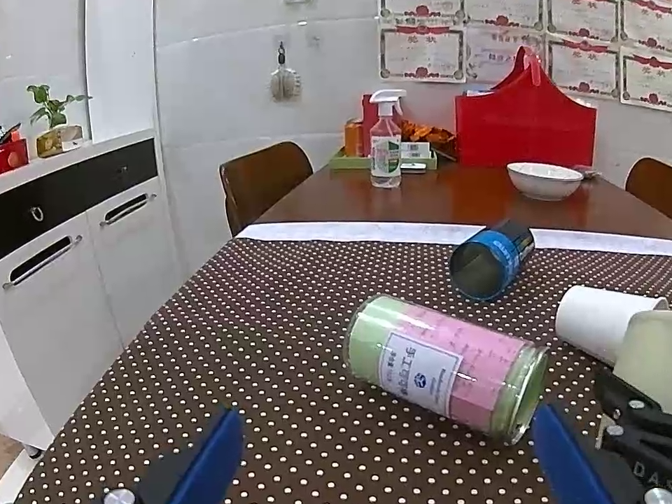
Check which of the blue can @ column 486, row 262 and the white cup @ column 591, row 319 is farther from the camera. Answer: The blue can.
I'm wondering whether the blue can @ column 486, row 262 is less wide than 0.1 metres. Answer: Yes
